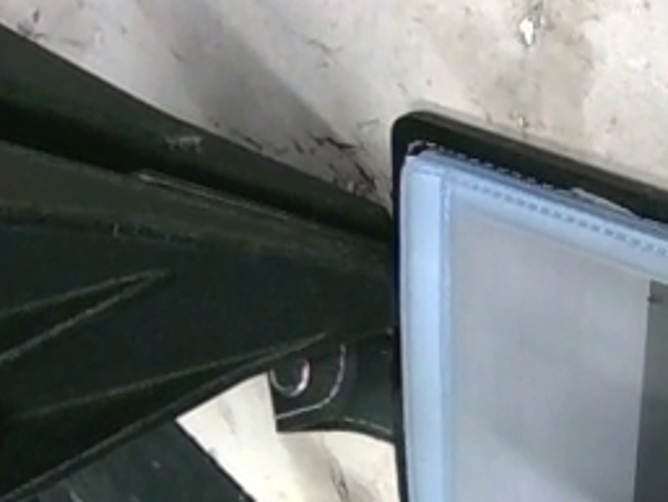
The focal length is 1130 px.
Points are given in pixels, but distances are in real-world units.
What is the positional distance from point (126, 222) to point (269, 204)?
0.026 meters

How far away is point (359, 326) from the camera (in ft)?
0.597

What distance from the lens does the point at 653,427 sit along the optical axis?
0.143m

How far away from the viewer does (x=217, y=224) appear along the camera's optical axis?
0.555 feet

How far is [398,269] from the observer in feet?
0.573

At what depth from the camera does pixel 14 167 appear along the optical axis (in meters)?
0.162

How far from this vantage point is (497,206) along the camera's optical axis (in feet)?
0.511

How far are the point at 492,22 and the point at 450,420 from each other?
0.196ft

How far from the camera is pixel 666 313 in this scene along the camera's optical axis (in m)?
0.137

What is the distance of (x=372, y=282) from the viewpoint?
0.579 ft

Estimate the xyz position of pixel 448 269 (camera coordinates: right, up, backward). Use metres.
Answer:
(0.017, -0.003, -0.167)

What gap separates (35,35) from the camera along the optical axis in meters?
0.285

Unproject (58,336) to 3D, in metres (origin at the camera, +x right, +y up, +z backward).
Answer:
(-0.038, -0.013, -0.174)

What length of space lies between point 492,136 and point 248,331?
0.158 ft

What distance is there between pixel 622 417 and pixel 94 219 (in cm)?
7.5

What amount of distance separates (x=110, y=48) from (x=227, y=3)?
5.0 centimetres

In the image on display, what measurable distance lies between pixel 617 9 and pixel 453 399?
2.54 inches

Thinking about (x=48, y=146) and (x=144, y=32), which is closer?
(x=48, y=146)

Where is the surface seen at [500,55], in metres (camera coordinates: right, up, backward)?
(0.024, 0.027, -0.161)
